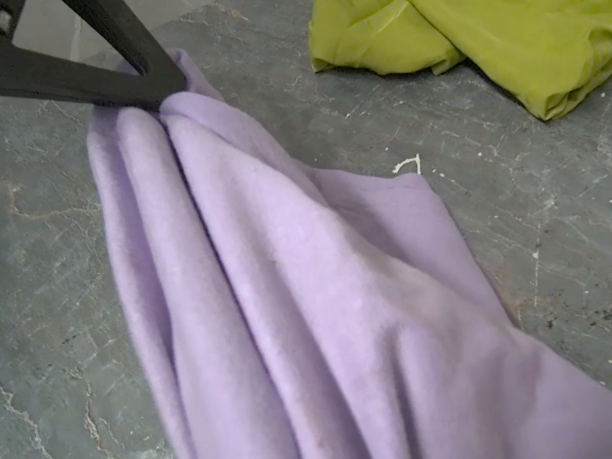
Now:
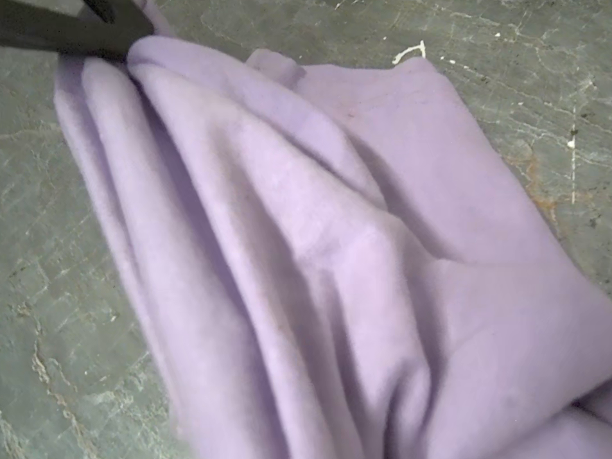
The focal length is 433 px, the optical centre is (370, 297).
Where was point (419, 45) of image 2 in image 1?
[415, 158]
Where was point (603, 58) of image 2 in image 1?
[563, 181]
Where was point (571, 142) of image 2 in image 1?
[535, 253]
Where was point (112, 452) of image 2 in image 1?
out of view
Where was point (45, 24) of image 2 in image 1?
moved
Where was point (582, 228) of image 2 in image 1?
[541, 328]
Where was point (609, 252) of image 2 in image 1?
[561, 350]
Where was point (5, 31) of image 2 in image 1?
moved
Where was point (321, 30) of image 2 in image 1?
[334, 136]
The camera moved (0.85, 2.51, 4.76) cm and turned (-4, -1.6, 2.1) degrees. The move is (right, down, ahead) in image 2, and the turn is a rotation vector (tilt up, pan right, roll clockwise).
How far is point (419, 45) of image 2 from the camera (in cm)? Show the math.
In image 1: (415, 158)
Lens distortion: small, but non-square pixels can throw off triangulation
Depth ≈ 27.2 cm
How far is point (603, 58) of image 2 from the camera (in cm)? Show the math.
In image 1: (563, 181)
Lens distortion: small, but non-square pixels can throw off triangulation
Depth ≈ 24.4 cm
